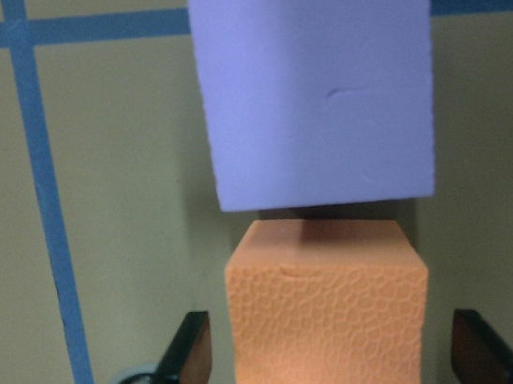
Seen from my wrist camera, is the orange block at column 326, row 293 above or below my line, and how far (cm)? Format: JSON Use signs: + is down.
Answer:
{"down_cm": -2.1}
vertical gripper-frame offset to the purple block at column 316, row 80 (cm)? Format: JSON Positive means down.
Answer:
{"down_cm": -8.2}
Where is the orange block at column 326, row 293 left-right relative to the gripper fingers, and how far (cm)? Format: JSON Positive means right.
Answer:
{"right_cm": -0.3}
Camera distance of the purple block at column 316, row 80 (cm)? Format: JSON
Answer:
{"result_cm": 11.5}
How big is the sideways gap from the hand to the purple block at column 316, row 80, and which way (cm)? Format: JSON Count right as positive.
Answer:
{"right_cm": -0.7}
